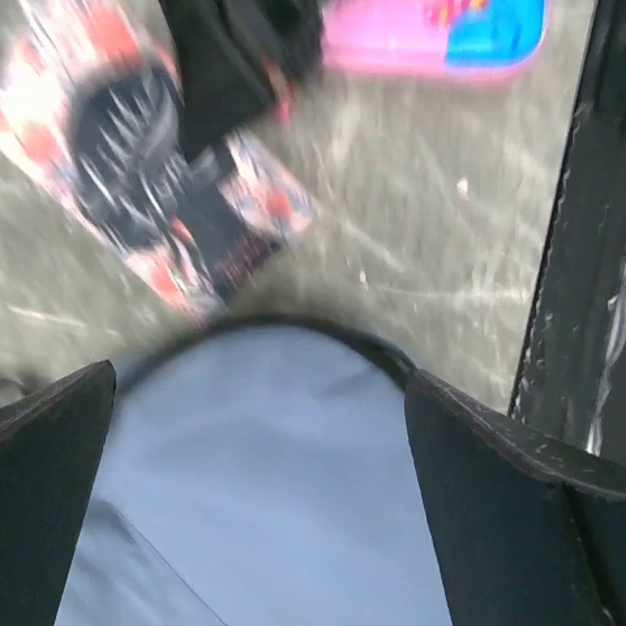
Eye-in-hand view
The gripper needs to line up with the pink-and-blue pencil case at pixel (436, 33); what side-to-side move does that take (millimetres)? 115 millimetres to the right.
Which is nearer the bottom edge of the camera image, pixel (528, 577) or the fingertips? Pixel (528, 577) is closer to the bottom edge than the fingertips.
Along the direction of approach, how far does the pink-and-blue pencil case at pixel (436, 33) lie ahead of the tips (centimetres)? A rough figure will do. 31 centimetres in the pointing direction.
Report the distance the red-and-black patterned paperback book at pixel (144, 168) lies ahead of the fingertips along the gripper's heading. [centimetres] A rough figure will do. Roughly 22 centimetres ahead of the tips.
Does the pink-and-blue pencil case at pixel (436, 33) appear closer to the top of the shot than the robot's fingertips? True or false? True.
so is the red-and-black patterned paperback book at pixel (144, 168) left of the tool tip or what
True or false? True.
